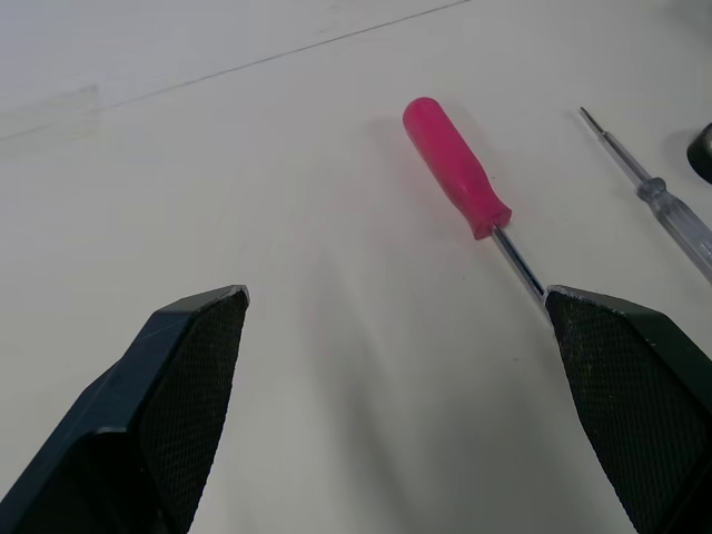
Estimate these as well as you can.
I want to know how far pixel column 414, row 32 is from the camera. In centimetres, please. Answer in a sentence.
It's roughly 29.6 centimeters from the lens.
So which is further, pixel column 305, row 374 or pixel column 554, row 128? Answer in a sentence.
Pixel column 554, row 128 is farther.
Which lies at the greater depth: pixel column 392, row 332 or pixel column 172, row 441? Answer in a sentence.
Pixel column 392, row 332 is the more distant one.
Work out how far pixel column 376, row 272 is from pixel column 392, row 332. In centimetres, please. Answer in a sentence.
I'd say 3.1 centimeters.
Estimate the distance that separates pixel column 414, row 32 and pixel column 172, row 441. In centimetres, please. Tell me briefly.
Estimated: 30.4 centimeters.
